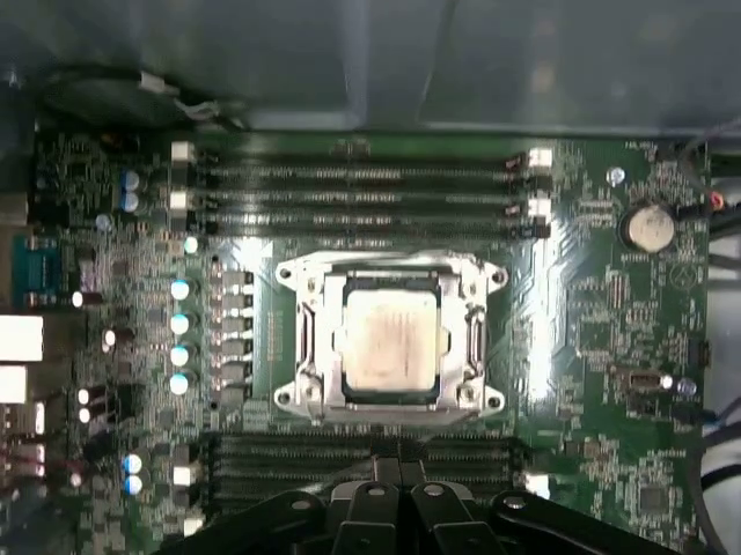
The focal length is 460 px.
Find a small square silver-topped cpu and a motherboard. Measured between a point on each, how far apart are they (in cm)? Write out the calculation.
Small square silver-topped cpu: at (391, 324), depth ≈ 20.0 cm
Motherboard: at (294, 305), depth ≈ 20.8 cm
Offset in the image plane ≈ 4.4 cm
Depth offset = 20.8 − 20.0 = 0.8 cm
Distance = √(offset in the image plane² + depth offset²) = √(4.4² + 0.8²) = 4.5 cm
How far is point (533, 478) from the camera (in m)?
0.191
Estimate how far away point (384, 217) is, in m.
0.205
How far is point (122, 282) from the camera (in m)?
0.208
